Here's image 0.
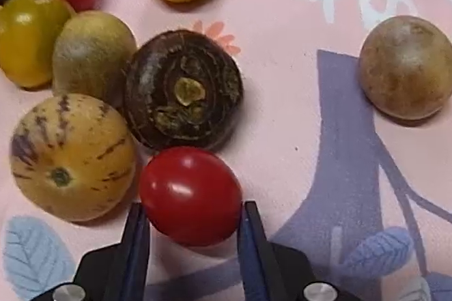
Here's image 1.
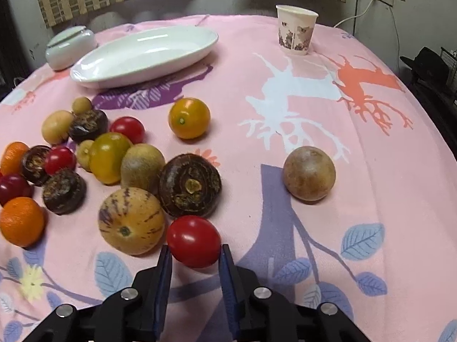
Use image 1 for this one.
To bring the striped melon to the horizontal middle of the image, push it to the right.
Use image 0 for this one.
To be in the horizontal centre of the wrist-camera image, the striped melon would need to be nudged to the right.
